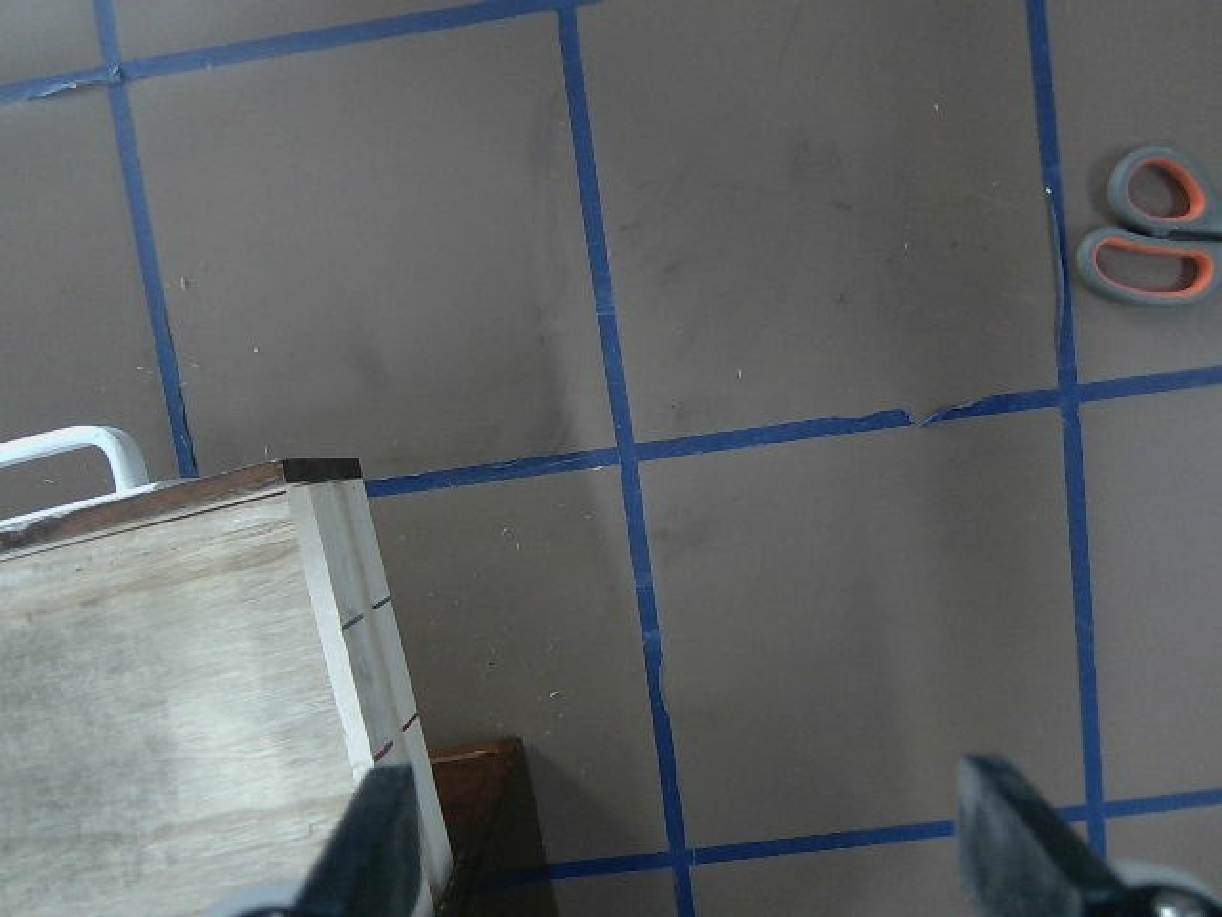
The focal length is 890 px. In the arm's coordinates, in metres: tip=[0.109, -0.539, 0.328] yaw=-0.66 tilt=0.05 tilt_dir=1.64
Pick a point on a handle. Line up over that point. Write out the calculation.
Handle: pixel (1186, 253)
Spot straight below the gripper: (662, 524)
Gap right in the picture ~ 0.275 m
Gap up in the picture ~ 0.137 m
Picture right, in the arm's axes = (cos(yaw), sin(yaw)) = (cos(-0.66), sin(-0.66)) = (0.790, -0.613)
Picture up, in the arm's axes = (-sin(yaw), cos(yaw)) = (0.613, 0.790)
Move = gap right * picture right + gap up * picture up = 0.275 * (0.790, -0.613) + 0.137 * (0.613, 0.790) = (0.301, -0.060) m
Target = tip + move = (0.109, -0.539) + (0.301, -0.060) = (0.410, -0.599) m
Length of the move = sqrt(0.301**2 + (-0.060)**2) = 0.307 m
Lined up already (within 0.02 m)? 0.307 >= 0.02, so no
